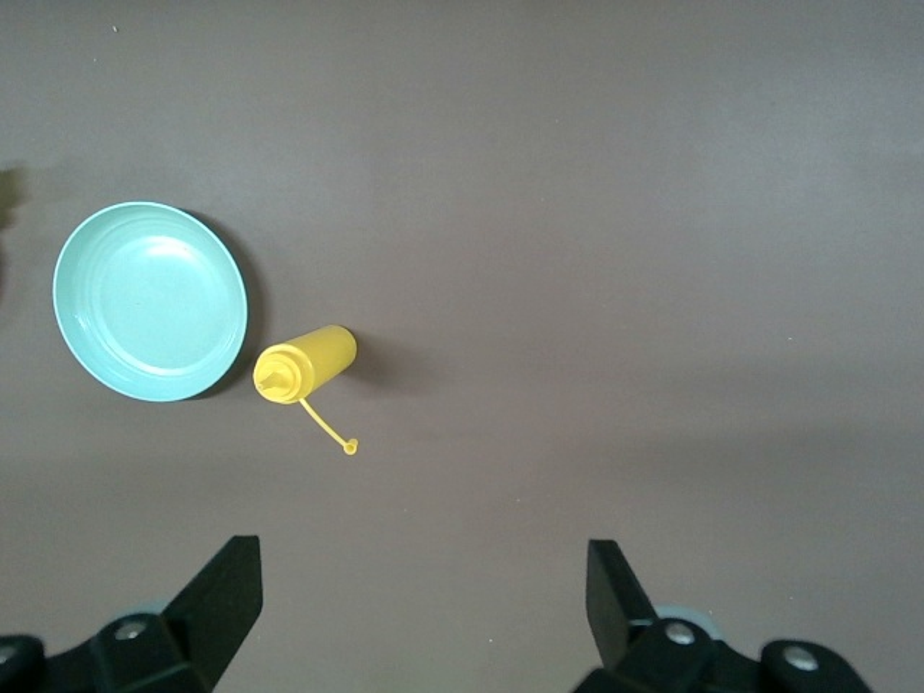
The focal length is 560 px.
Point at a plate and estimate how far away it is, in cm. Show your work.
Position in the image: (149, 292)
Endpoints: (150, 202), (150, 400)
Apparent size = 400 - 202 = 198 px
Real size ~ 19.9 cm
Distance = focal length * real size / apparent size = 560 * 19.9 / 198 = 56.3 cm
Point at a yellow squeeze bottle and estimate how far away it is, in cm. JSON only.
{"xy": [299, 364], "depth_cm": 42.9}
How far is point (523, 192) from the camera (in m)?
0.54
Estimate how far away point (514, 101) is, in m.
0.52
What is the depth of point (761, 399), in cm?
55.6
